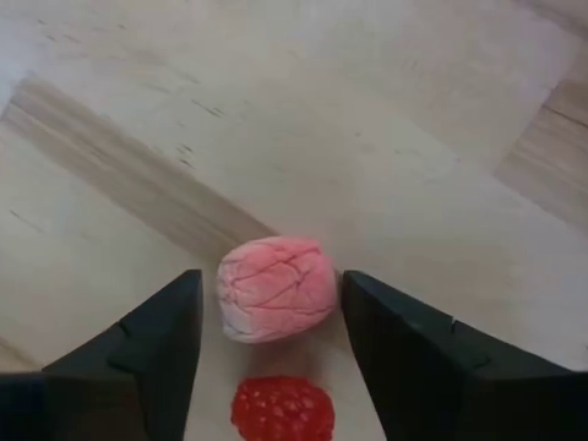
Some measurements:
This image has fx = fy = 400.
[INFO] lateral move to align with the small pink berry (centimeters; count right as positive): -0.3
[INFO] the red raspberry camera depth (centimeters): 10.4
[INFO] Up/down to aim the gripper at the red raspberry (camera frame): down
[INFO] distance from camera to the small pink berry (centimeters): 10.3
